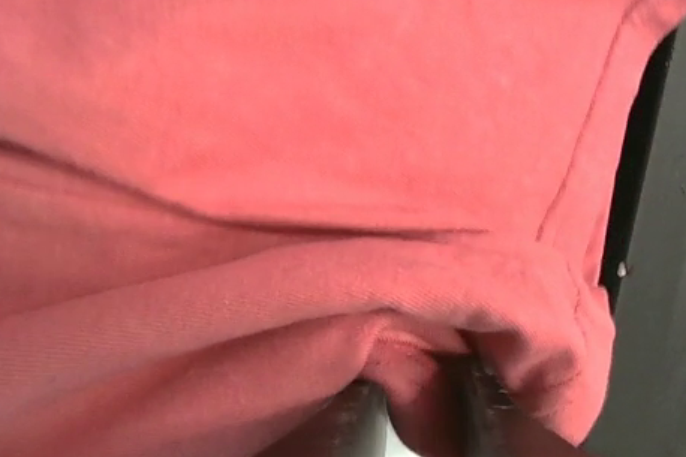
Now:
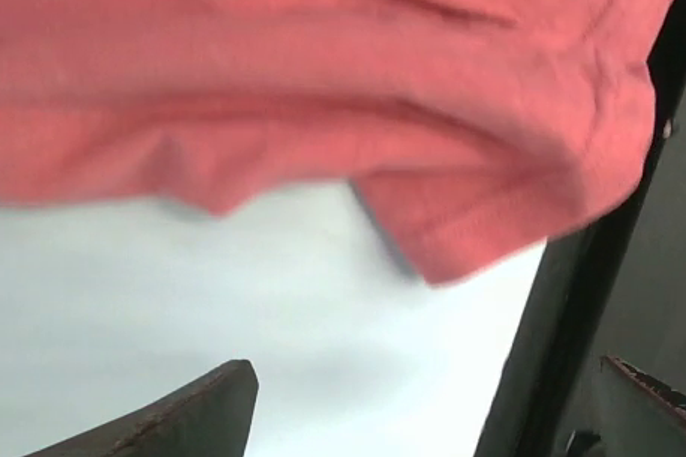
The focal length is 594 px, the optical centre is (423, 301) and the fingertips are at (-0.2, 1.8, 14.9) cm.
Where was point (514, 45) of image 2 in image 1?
[486, 249]
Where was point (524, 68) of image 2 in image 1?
[501, 268]
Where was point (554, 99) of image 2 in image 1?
[539, 293]
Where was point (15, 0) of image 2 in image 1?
out of view
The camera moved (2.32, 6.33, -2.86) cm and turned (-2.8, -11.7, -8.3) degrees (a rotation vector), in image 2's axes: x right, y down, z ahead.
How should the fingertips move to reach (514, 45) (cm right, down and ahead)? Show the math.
In image 1: (486, 249)
Lens distortion: small
Corrected for the turn = (486, 249) rotated by (2.8, 11.7, 8.3) degrees = (623, 236)
Shift in y = 236 - 45 = 191 px
Pixels from centre = 236 - 301 = -65 px
Depth = (focal length × move down - pixels from centre × move ahead) / shift = (594 × 6.33 - (-65) × (-2.86)) / 191 = (3760.02 - 185.9) / 191 = 3574.12 / 191 = 18.7 cm
Right of the camera = (x - centre x) × depth / focal length = (514 - 423) × 18.7 / 594 = 2.9 cm
Down from the camera = (y - centre y) × depth / focal length = (45 - 301) × 18.7 / 594 = -8.1 cm
From the fingertips = (right, down, depth) - fingertips = (2.9, -8.1, 18.7) - (-0.2, 1.8, 14.9) = (3.1, -9.9, 3.8) cm
Between the fingers? no
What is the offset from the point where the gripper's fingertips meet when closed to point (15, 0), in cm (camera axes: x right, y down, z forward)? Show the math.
In image 1: out of view, so can't triangulate
Depth ≈ 13.9 cm
Right of the camera = (x - centre x) × depth / focal length = (15 - 423) × 13.9 / 594 = -9.5 cm
Down from the camera = (y - centre y) × depth / focal length = (0 - 301) × 13.9 / 594 = -7.0 cm
From the fingertips = (right, down, depth) - fingertips = (-9.5, -7.0, 13.9) - (-0.2, 1.8, 14.9) = (-9.3, -8.8, -1.0) cm
Between the fingers? no
